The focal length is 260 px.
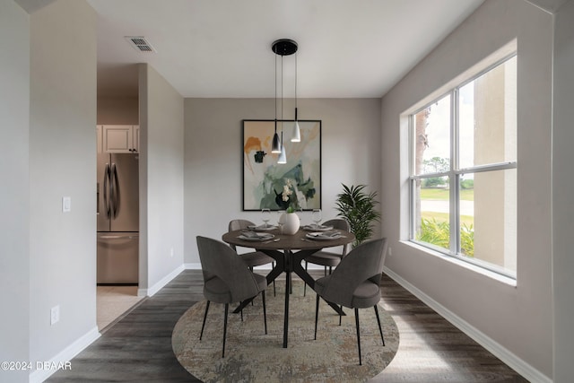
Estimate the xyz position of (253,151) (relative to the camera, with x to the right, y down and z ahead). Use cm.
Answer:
(-57, -68, 439)

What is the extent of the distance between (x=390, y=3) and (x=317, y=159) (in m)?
2.49

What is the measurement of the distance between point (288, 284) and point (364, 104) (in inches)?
138

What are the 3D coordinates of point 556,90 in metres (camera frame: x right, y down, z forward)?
(1.27, -0.48, 1.22)

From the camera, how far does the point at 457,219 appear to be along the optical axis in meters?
2.69

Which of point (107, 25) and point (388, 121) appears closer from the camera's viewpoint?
point (107, 25)

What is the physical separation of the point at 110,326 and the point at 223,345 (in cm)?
134

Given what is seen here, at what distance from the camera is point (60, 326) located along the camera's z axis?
1.93 metres

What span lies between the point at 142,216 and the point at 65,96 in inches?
63.6

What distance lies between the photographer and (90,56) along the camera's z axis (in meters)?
2.22

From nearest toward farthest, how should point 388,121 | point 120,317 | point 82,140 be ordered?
1. point 82,140
2. point 120,317
3. point 388,121

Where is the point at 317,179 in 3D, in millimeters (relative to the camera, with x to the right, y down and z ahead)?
(509, -198, 4398)

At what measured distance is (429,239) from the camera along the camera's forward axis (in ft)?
10.7

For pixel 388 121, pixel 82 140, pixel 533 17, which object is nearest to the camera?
pixel 533 17

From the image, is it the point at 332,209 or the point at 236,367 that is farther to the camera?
the point at 332,209

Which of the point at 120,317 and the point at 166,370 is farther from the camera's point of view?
the point at 120,317

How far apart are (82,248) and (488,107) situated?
3692mm

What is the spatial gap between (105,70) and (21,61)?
2.57 m

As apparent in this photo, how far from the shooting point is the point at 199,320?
99.4 inches

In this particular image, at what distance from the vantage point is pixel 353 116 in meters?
4.46

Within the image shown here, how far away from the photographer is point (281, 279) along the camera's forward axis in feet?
12.5

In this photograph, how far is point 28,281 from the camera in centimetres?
130

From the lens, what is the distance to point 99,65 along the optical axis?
10.6 ft
